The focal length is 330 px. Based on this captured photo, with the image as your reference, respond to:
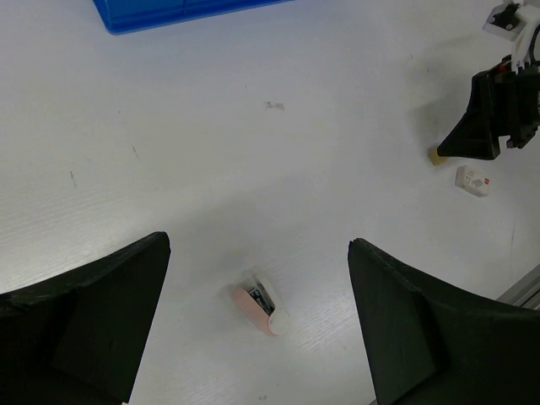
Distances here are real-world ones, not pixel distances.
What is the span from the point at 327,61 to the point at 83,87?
0.304 m

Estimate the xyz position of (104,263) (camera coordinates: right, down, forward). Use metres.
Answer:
(-0.052, 0.018, 0.103)

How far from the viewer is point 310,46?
0.446 metres

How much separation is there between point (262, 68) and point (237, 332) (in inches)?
12.40

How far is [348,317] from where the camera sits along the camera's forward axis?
1.340 feet

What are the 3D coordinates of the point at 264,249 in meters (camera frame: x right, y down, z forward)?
(-0.006, 0.050, 0.381)

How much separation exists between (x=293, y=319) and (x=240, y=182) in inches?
6.65

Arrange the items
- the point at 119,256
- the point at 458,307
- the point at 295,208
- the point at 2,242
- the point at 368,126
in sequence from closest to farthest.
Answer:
1. the point at 458,307
2. the point at 119,256
3. the point at 2,242
4. the point at 295,208
5. the point at 368,126

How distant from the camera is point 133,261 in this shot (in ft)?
0.371

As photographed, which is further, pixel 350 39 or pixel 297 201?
pixel 350 39

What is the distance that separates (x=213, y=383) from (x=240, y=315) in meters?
0.073

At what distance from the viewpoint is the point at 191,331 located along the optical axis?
340mm

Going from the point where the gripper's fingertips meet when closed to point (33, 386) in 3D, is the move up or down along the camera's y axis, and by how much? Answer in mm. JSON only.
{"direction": "down", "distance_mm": 22}

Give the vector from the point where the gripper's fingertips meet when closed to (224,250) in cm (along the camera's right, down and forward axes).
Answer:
(-4.4, 3.2, 21.5)

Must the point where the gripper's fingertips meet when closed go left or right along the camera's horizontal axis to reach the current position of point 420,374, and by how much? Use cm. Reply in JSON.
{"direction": "right", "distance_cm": 4.2}

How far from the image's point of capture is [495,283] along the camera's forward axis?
511 millimetres

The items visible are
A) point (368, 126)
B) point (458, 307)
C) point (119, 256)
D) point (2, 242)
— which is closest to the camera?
point (458, 307)

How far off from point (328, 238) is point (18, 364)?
37.1cm

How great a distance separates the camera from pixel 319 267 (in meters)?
0.403

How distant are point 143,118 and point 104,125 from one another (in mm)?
39

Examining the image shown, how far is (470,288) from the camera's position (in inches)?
19.29

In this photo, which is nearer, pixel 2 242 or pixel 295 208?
pixel 2 242

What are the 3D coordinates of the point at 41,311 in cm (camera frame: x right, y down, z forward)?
(-4.7, 2.2, 6.8)

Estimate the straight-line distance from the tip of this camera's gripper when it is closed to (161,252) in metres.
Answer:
0.041

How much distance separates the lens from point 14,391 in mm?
65

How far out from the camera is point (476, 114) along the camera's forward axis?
390 mm

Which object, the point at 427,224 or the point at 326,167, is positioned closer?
the point at 326,167
